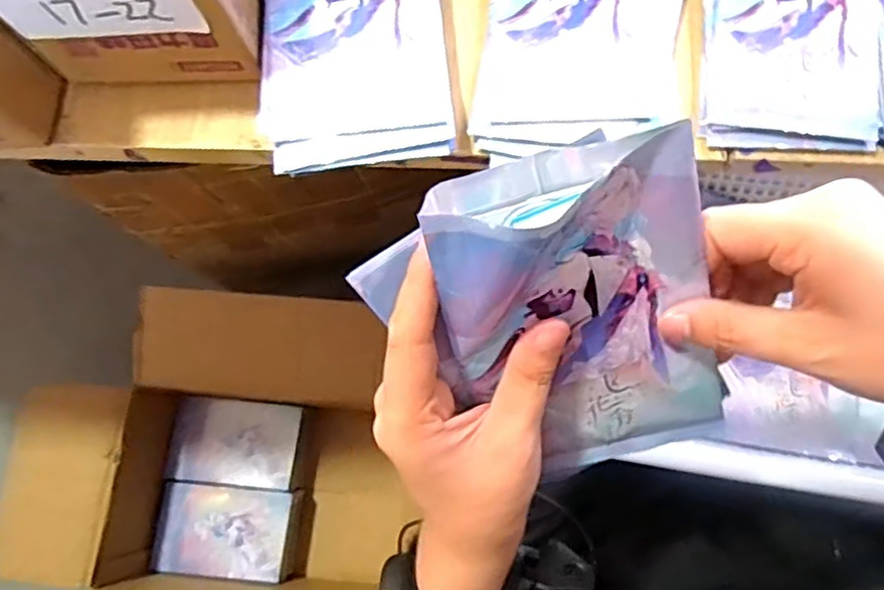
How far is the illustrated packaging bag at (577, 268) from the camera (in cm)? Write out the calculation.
Edge pixels: (550, 149), (603, 460)
Real size ≈ 13.9 cm
Apparent size = √((603 − 550)² + (460 − 149)²) = 315 px
Focal length ≈ 640 px
Distance = focal length × real size ÷ apparent size = 640 × 13.9 ÷ 315 = 28.2 cm
